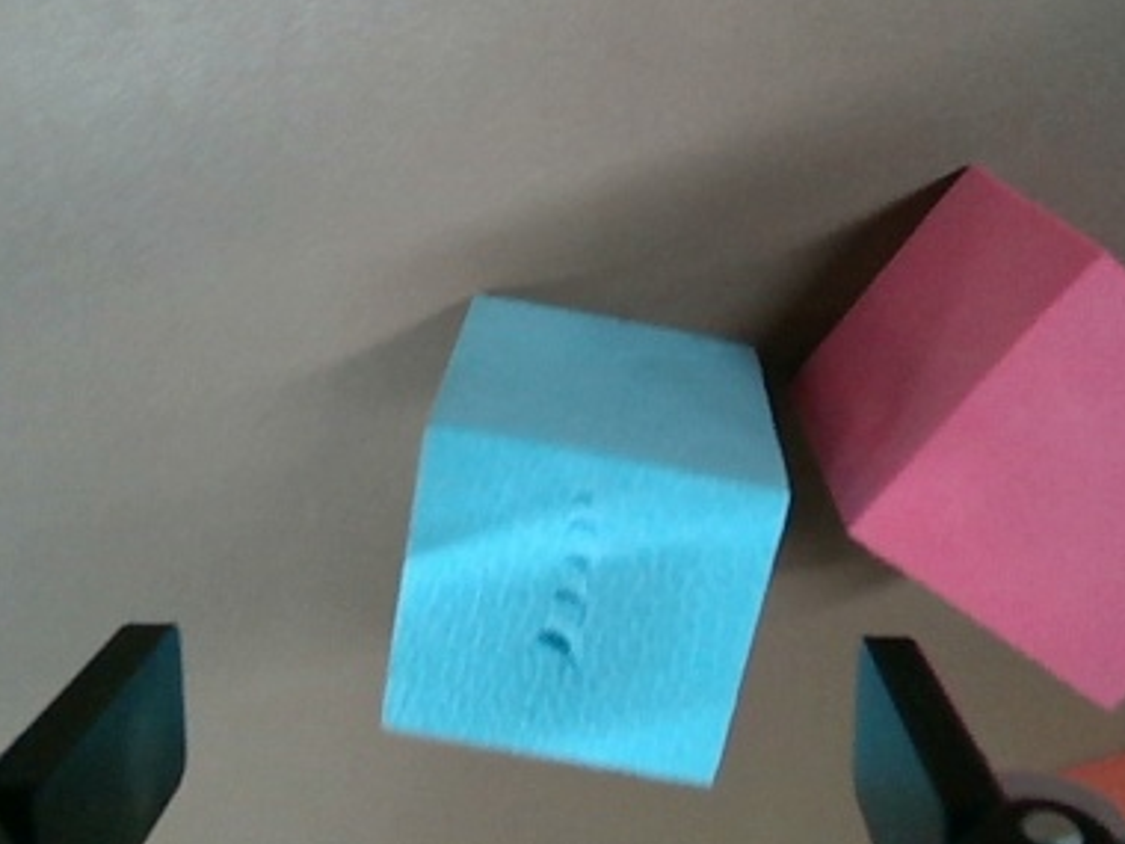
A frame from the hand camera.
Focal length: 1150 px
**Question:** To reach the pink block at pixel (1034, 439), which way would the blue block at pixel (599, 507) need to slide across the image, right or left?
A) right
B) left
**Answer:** A

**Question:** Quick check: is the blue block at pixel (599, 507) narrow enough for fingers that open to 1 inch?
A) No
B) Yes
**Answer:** A

